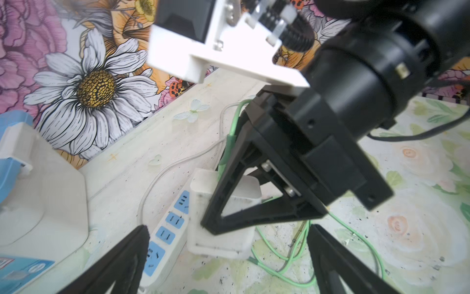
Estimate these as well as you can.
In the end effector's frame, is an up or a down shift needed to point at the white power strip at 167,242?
down
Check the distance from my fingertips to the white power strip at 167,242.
8.7 inches
